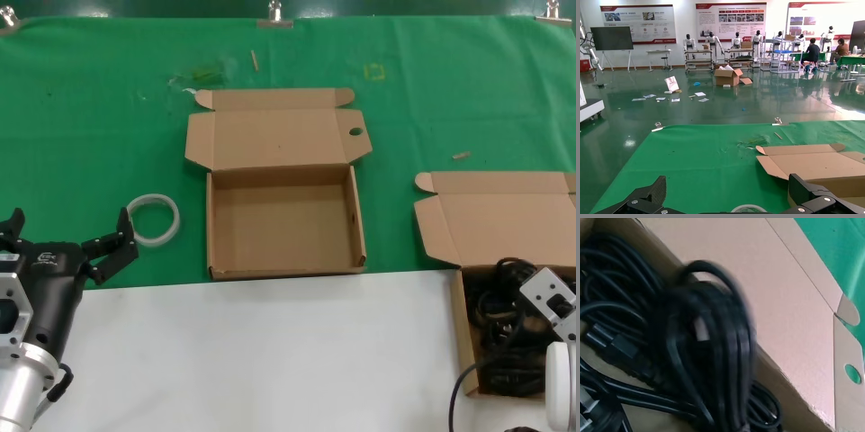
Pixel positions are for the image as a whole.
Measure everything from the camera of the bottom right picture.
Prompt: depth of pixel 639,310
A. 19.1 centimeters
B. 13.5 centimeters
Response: A

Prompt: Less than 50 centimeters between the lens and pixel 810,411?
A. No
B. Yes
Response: B

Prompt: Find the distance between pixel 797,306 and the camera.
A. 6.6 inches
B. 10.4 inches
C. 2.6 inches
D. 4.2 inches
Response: B

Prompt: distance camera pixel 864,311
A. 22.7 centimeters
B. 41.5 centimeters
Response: B

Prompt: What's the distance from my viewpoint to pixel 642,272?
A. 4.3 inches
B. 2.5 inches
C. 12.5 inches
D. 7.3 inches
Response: D

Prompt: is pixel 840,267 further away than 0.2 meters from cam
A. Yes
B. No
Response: A

